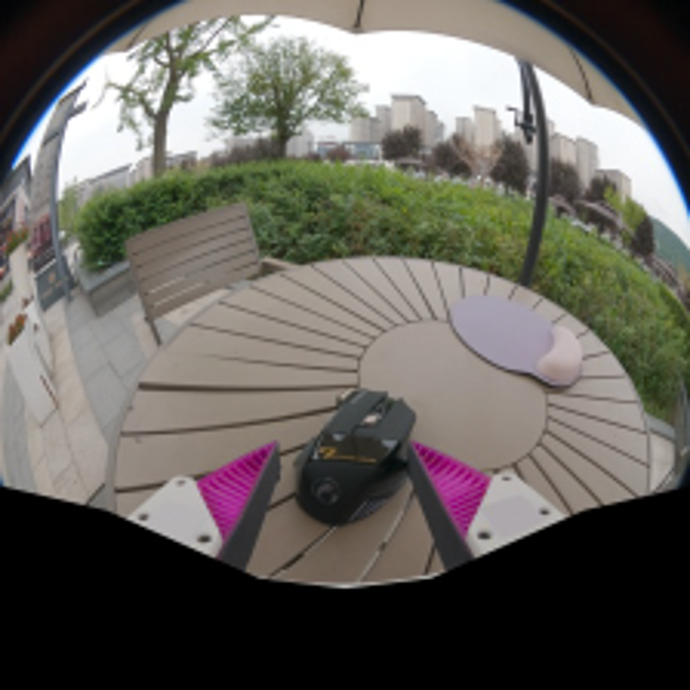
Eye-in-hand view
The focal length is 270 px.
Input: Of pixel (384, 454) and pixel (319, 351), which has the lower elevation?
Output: pixel (319, 351)
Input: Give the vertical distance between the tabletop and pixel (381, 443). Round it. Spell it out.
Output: two inches
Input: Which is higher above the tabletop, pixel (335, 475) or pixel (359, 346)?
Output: pixel (335, 475)
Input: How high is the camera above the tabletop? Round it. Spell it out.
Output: eight inches
